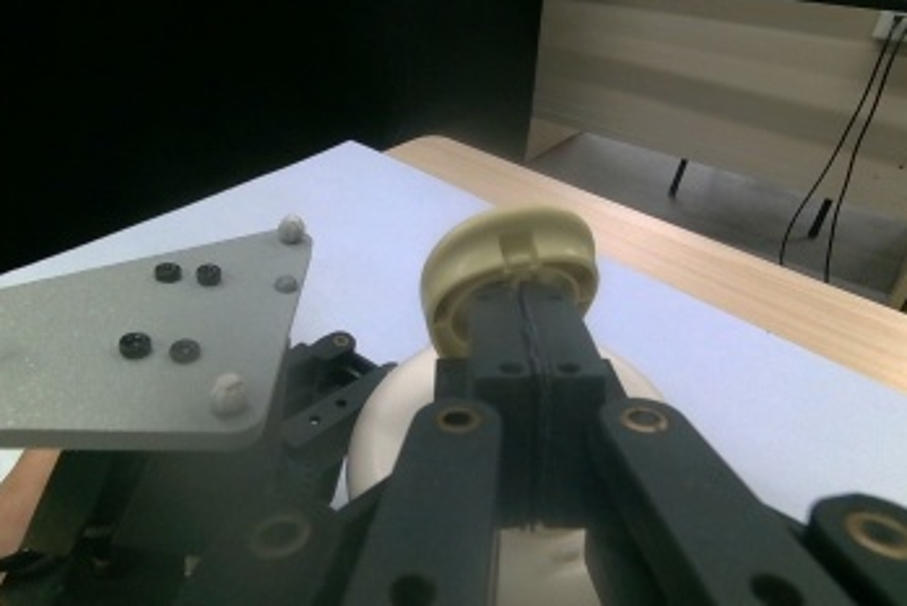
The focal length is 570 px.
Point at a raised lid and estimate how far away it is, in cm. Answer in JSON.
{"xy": [513, 250], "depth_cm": 10.6}
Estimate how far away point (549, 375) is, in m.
0.076
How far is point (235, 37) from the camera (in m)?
0.700
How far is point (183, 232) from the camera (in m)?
0.420
